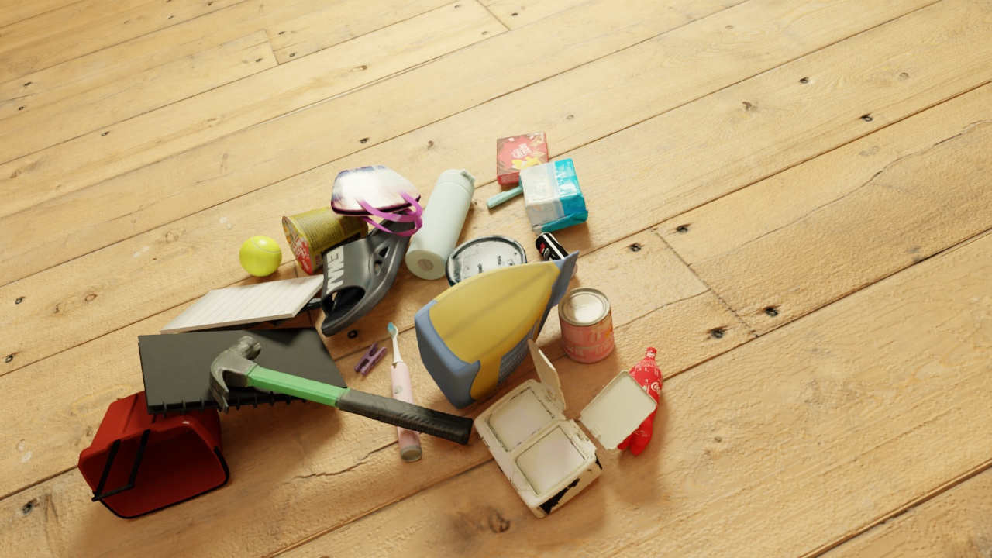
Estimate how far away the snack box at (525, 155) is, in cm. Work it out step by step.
Edge pixels: (517, 135), (517, 183)
Actual span across the line of sight ≈ 8.2 cm
Apparent span = 183 − 135 = 48 px
Focal length ≈ 710 px
Depth = focal length × actual span / apparent span = 710 × 8.2 / 48 = 121.3 cm
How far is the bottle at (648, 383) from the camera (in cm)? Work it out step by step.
Edge pixels: (650, 346), (634, 455)
Actual span across the line of sight ≈ 12.8 cm
Apparent span = √((650 − 634)² + (455 − 346)²) = 110 px
Depth = focal length × actual span / apparent span = 710 × 12.8 / 110 = 82.6 cm
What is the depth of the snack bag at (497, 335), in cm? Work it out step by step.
Edge pixels: (421, 360), (578, 255)
Actual span across the line of sight ≈ 23.0 cm
Apparent span = √((578 − 421)² + (360 − 255)²) = 189 px
Depth = focal length × actual span / apparent span = 710 × 23.0 / 189 = 86.4 cm
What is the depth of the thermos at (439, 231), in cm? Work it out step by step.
Edge pixels: (463, 169), (419, 277)
Actual span across the line of sight ≈ 18.4 cm
Apparent span = √((463 − 419)² + (277 − 169)²) = 117 px
Depth = focal length × actual span / apparent span = 710 × 18.4 / 117 = 111.7 cm
